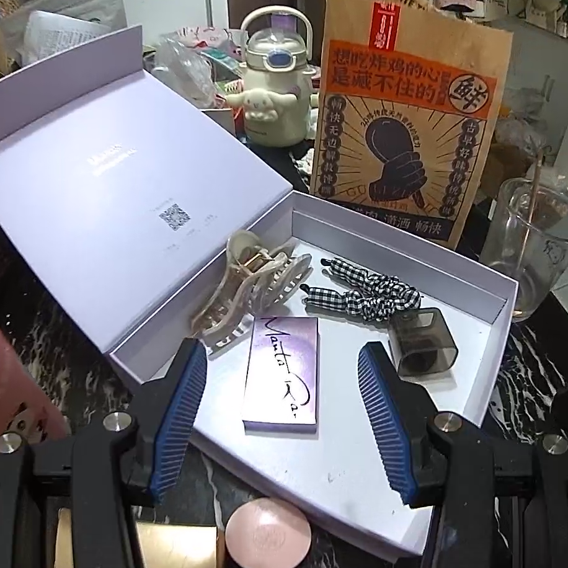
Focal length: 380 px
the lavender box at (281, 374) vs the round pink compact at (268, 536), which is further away The lavender box, by depth.
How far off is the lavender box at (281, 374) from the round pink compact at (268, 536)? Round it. I get 11 cm.
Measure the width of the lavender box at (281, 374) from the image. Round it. Probably around 5 cm.
